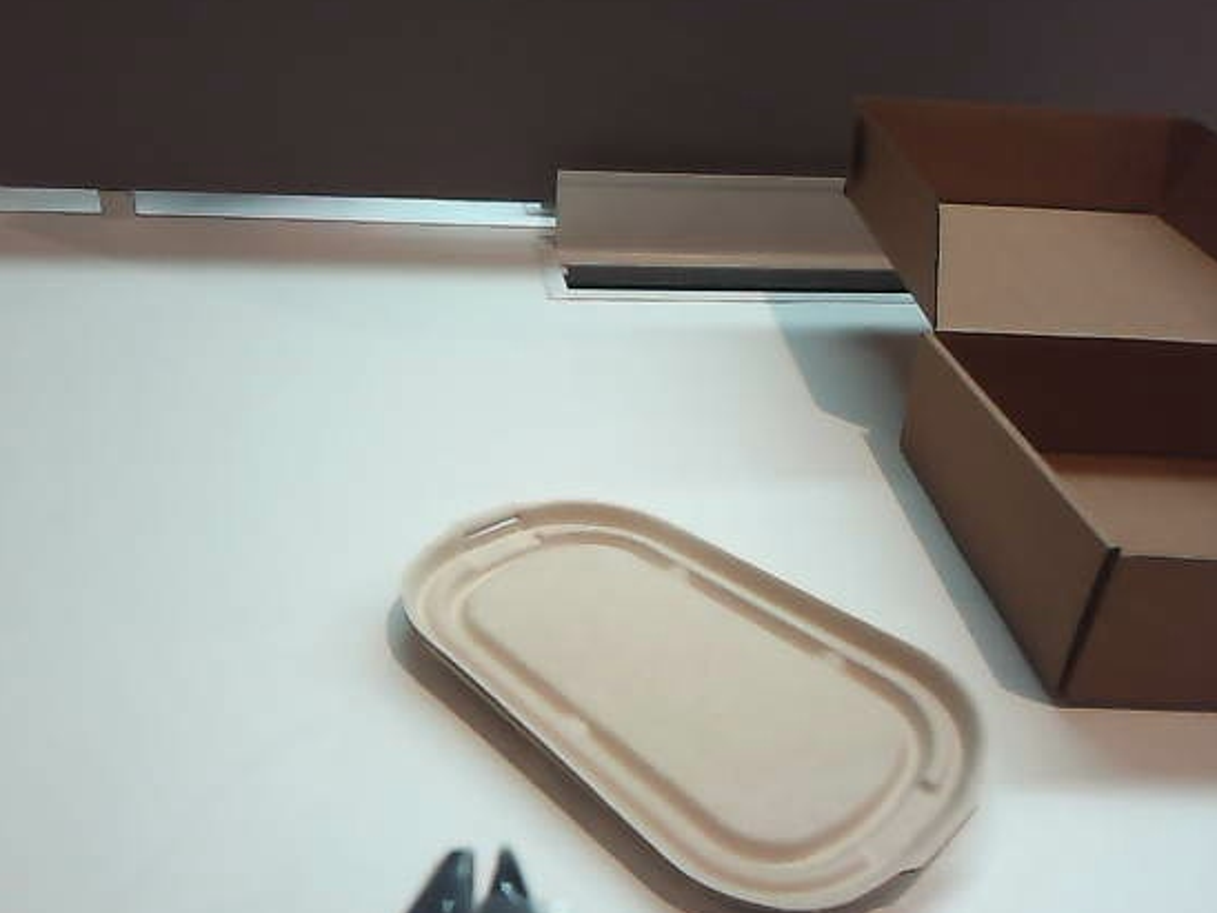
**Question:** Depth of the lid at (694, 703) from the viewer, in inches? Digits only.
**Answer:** 12.7

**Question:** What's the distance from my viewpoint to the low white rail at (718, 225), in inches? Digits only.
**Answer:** 29.5

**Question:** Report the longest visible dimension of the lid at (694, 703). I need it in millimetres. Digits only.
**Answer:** 196

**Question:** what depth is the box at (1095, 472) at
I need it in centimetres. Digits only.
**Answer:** 48.6

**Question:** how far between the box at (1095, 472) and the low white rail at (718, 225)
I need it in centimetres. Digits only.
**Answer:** 35.3

